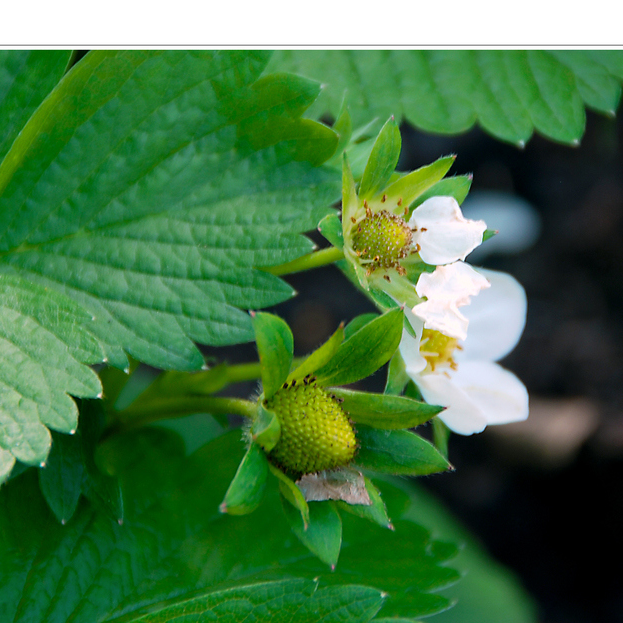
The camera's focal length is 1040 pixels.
[INFO] length of the green sepal at (385, 409): 0.014 metres
[INFO] depth at the blurred green leaf at (148, 552): 0.147 metres
[INFO] the green unripe strawberry at (311, 429) width, estimated: 0.010 metres
[INFO] the green stem at (179, 410) depth estimate: 0.141 metres
[INFO] width of the white strawberry flower at (472, 359): 0.023 metres
[INFO] estimated width of the green sepal at (385, 409): 0.004 metres
